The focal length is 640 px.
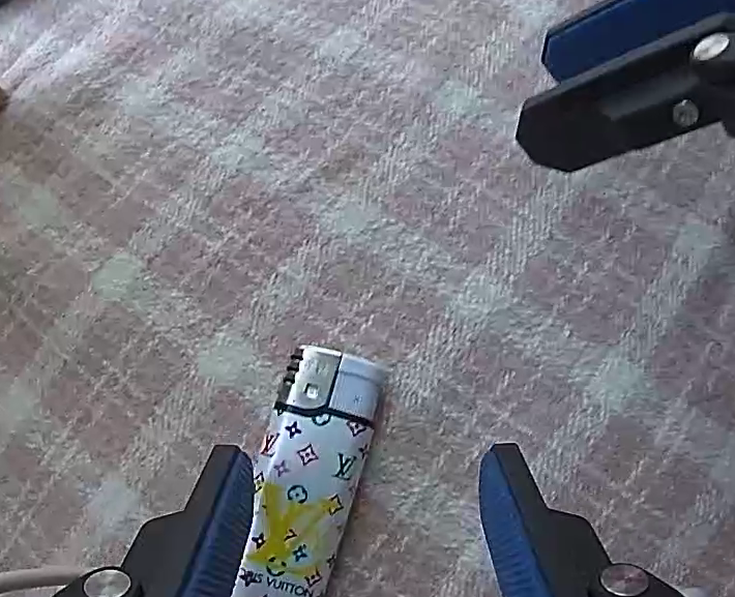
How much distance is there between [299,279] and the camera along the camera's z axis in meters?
0.162

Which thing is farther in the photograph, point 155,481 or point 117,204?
point 117,204

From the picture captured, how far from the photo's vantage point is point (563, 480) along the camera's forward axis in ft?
0.460

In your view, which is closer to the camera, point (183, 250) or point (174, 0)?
point (183, 250)

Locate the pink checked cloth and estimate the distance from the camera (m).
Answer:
[484,234], 0.162 m

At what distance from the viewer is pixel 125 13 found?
20.0 centimetres

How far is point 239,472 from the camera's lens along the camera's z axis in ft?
0.351

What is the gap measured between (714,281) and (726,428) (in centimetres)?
4.0

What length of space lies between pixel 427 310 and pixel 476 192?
3.6 centimetres

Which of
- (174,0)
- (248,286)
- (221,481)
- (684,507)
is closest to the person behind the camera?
(221,481)

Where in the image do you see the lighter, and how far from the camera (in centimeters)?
[305,502], 13.3 centimeters

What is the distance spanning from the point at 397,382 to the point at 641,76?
0.289 feet

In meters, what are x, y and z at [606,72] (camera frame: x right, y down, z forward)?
(0.045, -0.043, 0.110)

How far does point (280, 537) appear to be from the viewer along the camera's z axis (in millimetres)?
131

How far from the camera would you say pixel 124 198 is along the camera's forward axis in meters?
0.174

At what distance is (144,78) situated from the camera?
0.621 feet

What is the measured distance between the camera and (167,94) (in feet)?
0.610

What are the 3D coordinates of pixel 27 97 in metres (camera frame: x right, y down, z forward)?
(-0.118, -0.069, 0.190)

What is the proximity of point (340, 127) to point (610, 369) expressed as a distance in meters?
0.099
